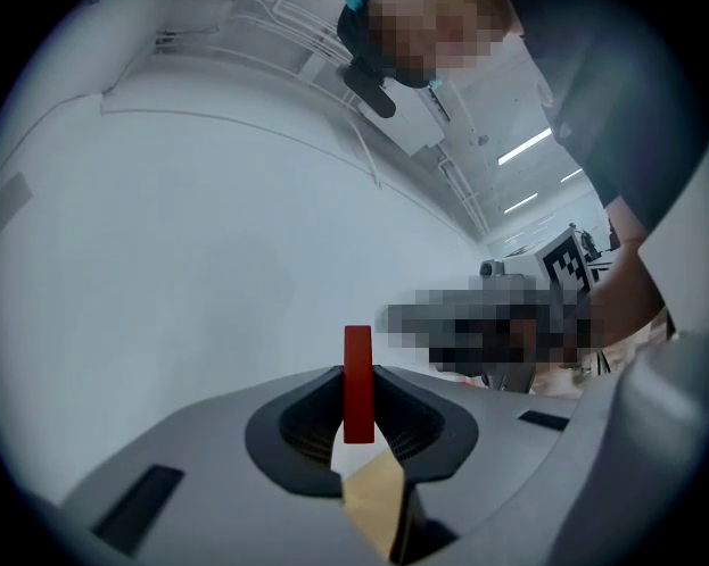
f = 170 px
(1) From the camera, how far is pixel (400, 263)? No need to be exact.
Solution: Maybe 92 centimetres.
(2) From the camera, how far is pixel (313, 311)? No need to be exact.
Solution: Maybe 49 centimetres.
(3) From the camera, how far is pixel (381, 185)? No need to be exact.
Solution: Maybe 118 centimetres.
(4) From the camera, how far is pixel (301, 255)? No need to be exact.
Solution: Maybe 53 centimetres.
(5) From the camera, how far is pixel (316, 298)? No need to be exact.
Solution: Maybe 51 centimetres.
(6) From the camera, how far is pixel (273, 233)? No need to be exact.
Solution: Maybe 49 centimetres.
